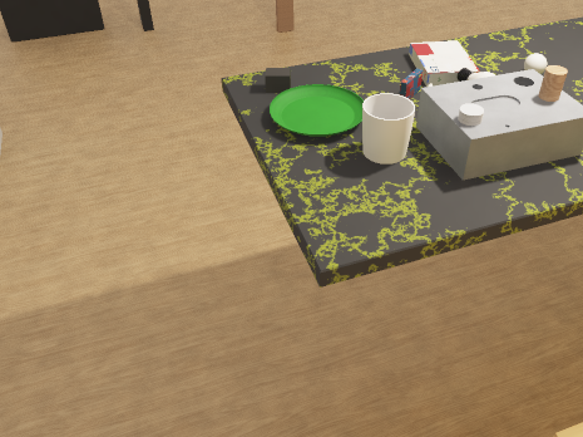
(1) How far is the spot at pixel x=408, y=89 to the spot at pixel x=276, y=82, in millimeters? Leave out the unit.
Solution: 229
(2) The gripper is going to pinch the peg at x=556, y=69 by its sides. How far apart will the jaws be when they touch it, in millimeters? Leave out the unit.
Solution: 30
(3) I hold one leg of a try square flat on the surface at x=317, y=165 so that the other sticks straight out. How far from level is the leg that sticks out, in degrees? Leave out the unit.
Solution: 90
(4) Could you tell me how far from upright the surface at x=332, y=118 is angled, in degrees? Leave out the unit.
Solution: 90
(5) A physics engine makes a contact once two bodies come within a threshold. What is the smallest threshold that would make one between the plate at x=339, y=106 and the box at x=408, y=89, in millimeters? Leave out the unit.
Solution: 68
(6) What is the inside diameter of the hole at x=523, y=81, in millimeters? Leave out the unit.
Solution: 32
